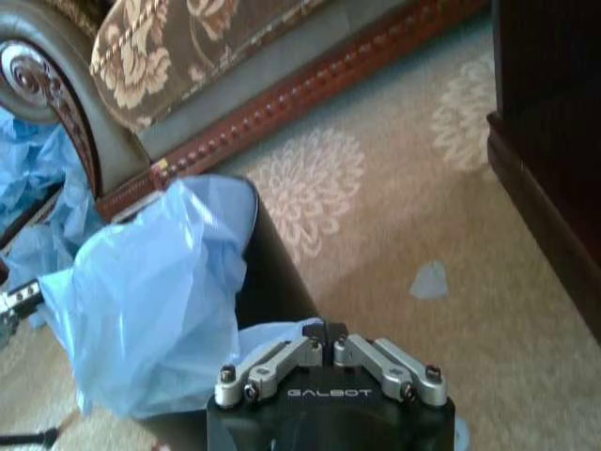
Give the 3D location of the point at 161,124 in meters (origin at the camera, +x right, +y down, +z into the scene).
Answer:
(-0.412, -0.233, 0.882)

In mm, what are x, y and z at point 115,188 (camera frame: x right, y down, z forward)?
(-605, -106, 983)

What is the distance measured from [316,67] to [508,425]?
0.698 meters

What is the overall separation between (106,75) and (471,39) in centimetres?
93.8

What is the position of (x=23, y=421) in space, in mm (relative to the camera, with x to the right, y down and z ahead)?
(-698, 354, 763)

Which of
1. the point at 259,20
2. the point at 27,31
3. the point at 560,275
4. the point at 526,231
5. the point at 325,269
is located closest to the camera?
the point at 560,275

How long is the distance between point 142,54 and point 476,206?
761 mm

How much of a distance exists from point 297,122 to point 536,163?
0.723 m

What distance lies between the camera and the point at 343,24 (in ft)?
2.478

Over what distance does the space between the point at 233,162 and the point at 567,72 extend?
35.51 inches

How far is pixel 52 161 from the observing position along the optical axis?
3.957ft

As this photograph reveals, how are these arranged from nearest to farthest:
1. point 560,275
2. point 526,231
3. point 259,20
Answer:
point 560,275
point 526,231
point 259,20

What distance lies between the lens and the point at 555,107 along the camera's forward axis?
1.493 feet

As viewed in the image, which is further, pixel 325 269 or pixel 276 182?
pixel 276 182

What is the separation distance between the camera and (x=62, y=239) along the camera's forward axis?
107.6cm

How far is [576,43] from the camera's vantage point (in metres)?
0.439

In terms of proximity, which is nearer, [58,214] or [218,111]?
[218,111]

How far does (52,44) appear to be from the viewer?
0.783m

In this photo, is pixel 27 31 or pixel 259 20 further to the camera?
pixel 27 31

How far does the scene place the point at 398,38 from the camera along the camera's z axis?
76.0cm

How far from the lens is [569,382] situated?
1.104 feet

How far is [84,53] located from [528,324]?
105.9 centimetres

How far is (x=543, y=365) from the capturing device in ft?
1.165
